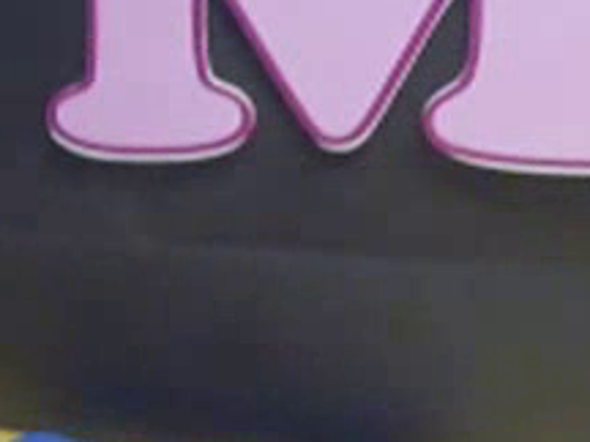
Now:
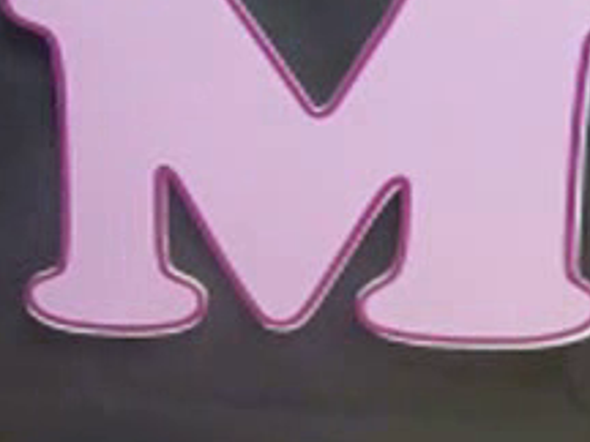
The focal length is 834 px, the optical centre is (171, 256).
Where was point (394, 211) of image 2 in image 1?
[463, 8]
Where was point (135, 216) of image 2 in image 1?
[170, 19]
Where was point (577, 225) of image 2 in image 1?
out of view
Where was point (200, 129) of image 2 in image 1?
out of view
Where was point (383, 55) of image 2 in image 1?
out of view
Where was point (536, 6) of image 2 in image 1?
out of view
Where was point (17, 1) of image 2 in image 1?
out of view
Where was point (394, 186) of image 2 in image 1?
out of view
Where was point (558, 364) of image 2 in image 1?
out of view
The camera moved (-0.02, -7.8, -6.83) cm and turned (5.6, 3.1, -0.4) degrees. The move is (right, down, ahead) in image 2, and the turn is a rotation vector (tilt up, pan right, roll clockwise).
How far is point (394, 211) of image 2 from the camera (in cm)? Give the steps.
Match in image 1: (463, 8)
Lens distortion: too large to triangulate
Depth ≈ 50.7 cm
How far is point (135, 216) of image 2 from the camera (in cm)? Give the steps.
Match in image 1: (170, 19)
Lens distortion: too large to triangulate
Depth ≈ 54.2 cm
